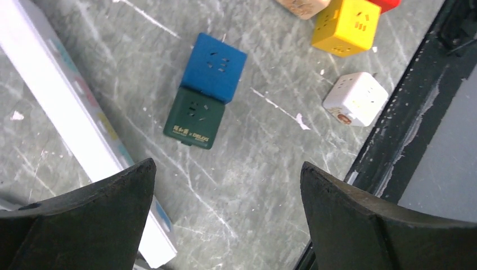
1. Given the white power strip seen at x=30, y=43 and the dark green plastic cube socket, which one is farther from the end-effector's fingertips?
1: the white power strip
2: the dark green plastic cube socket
1
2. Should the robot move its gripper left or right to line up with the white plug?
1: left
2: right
2
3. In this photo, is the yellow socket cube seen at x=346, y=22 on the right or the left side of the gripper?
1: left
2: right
2
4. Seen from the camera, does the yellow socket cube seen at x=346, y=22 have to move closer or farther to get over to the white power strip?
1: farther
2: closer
2
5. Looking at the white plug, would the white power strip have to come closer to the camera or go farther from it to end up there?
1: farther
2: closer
1
